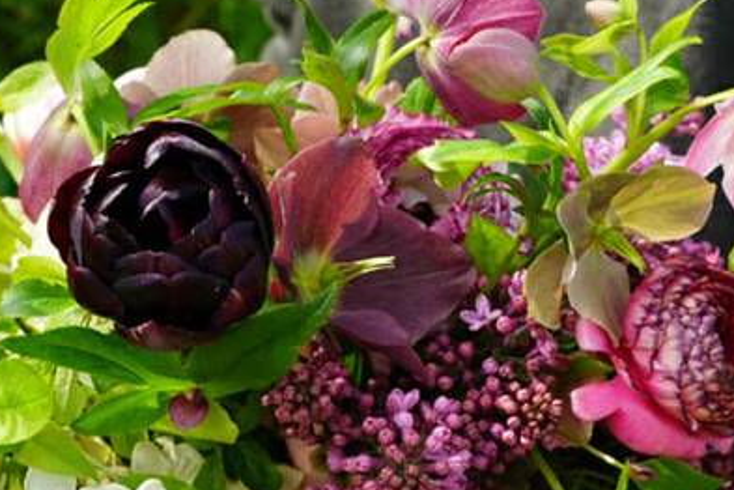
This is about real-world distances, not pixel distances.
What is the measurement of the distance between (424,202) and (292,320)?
9 cm

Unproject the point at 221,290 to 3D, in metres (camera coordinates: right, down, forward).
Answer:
(-0.04, 0.01, 0.55)

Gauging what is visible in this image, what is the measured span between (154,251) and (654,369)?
6.1 inches

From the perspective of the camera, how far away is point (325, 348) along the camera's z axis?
2.05 feet

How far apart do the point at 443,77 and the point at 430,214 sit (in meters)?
0.05

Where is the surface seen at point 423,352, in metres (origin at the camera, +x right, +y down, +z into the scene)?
(0.02, 0.04, 0.64)

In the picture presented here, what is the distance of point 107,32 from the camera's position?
2.22 feet

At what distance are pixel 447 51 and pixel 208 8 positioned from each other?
187cm

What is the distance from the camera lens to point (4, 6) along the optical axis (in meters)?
2.44

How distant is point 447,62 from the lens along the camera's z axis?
2.06 feet

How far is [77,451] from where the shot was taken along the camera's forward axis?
0.61 meters

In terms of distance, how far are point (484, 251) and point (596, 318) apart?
0.07 meters

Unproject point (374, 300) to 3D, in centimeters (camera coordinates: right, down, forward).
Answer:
(0, 2, 61)

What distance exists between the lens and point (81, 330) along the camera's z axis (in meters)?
0.58

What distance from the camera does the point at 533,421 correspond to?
0.61 meters

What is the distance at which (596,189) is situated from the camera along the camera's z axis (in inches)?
23.8

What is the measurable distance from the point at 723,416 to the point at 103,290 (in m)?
0.19

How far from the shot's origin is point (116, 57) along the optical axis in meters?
2.38
